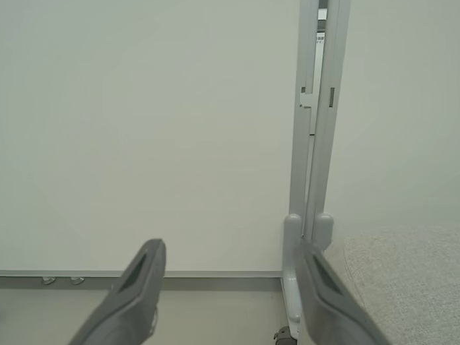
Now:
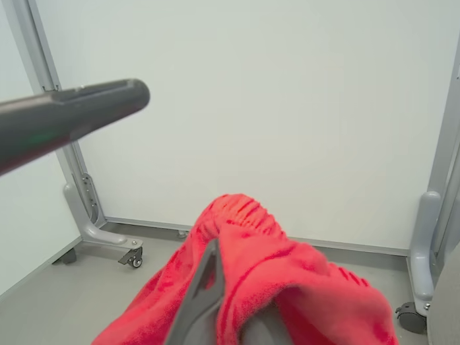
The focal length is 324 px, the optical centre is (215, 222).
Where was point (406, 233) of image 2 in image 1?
[276, 255]
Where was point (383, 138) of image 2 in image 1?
[242, 165]
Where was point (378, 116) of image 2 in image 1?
[234, 143]
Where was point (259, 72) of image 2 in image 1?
[107, 97]
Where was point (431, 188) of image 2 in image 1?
[292, 211]
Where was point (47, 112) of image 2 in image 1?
moved
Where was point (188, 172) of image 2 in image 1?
[41, 209]
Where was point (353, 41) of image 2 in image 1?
[200, 67]
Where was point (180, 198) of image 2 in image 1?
[36, 239]
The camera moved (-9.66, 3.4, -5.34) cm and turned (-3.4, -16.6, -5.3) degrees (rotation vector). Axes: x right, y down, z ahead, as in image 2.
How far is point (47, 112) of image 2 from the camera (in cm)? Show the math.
Same point in image 1: it moved, so can't triangulate
Estimated depth ≈ 10.4 cm
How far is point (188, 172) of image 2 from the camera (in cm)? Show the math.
Same point in image 1: (41, 209)
Lens distortion: small
With the camera's turn undone = (41, 209) rotated by (3.4, 16.6, 5.3) degrees = (150, 181)
Disparity in x = 150 - 188 = -38 px
Pixels from centre = 150 - 215 = -65 px
Depth = (focal length × move right - pixels from centre × move ahead) / disparity = (324 × (-9.66) - (-65) × (-5.34)) / (-38) = (-3129.84 - 347.1) / (-38) = -3476.94 / (-38) = 91.5 cm
